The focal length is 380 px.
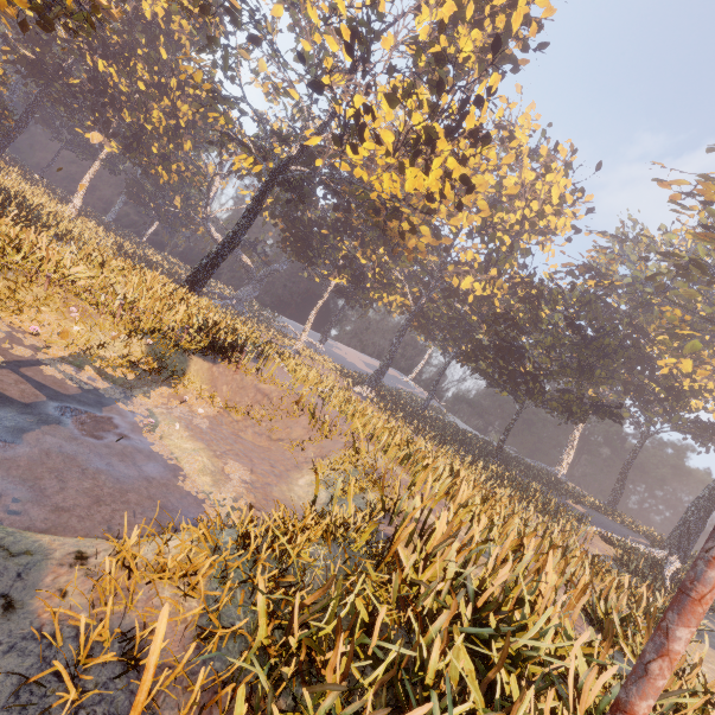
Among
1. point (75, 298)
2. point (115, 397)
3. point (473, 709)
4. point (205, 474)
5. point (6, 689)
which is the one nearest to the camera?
point (6, 689)

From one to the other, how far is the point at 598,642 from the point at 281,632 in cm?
440

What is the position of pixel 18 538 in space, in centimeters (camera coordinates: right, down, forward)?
(-392, 210, 442)

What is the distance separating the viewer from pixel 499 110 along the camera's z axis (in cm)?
2052

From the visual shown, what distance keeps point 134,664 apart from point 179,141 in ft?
180

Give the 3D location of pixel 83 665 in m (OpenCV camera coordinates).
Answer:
(-2.29, 2.58, 3.18)

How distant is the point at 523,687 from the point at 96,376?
11159 millimetres

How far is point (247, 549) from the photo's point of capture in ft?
15.6

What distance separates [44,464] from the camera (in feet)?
19.6

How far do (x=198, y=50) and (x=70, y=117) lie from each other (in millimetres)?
30395

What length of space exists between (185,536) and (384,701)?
2940mm

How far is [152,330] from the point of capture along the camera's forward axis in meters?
12.2

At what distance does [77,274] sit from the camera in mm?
12753

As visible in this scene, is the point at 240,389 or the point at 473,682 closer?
the point at 473,682

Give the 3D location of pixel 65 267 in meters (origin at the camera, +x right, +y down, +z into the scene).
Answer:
(-9.83, -3.03, 12.87)

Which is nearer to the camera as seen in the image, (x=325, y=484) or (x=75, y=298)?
(x=325, y=484)

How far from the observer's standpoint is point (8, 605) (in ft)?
12.3

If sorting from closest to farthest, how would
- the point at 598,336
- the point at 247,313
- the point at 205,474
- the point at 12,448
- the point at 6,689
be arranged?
the point at 6,689, the point at 12,448, the point at 205,474, the point at 598,336, the point at 247,313

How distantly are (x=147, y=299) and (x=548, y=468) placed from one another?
50.5 m

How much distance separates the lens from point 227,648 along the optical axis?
365 cm

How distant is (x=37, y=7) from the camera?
12.1 meters

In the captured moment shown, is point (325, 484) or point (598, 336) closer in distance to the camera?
point (325, 484)

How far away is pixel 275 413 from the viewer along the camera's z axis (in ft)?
43.7
